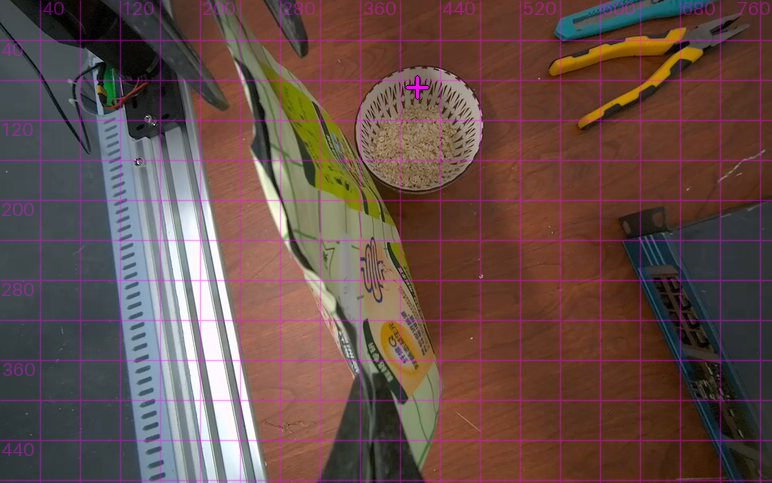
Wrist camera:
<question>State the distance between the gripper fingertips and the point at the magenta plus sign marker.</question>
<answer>Approx. 0.260m</answer>
